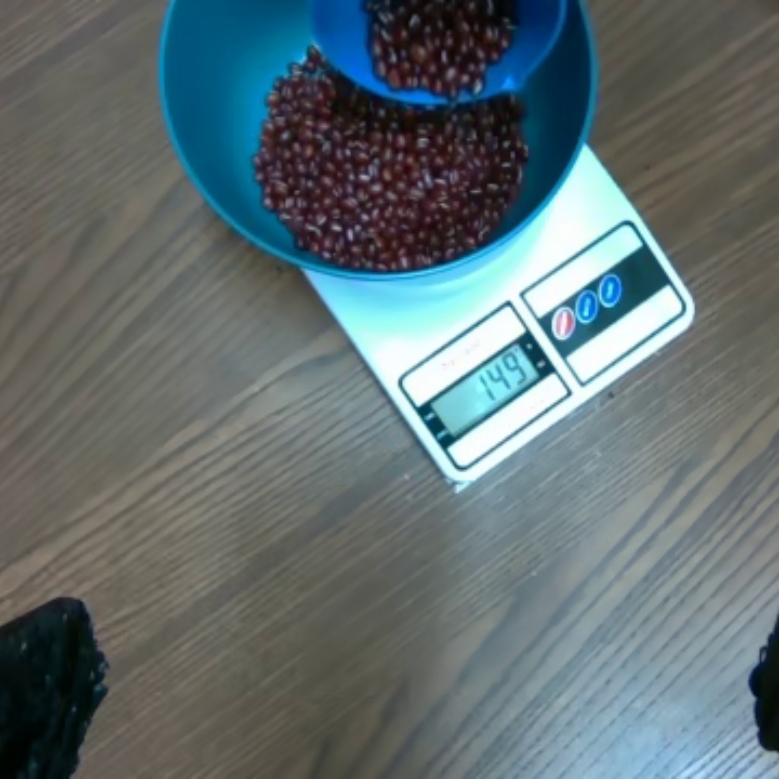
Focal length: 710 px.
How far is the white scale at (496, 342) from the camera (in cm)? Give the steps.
Actual span ≈ 15.2 cm
Edges: (382, 383), (634, 210)
Span in pixels = √((634 - 382)² + (383 - 210)²) = 306 px
Distance from the camera = focal length · actual span / span in pixels = 710 · 15.2 / 306 = 35.3 cm
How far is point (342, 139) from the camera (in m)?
0.313
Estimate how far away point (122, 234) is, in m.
0.363
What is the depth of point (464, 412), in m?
0.345
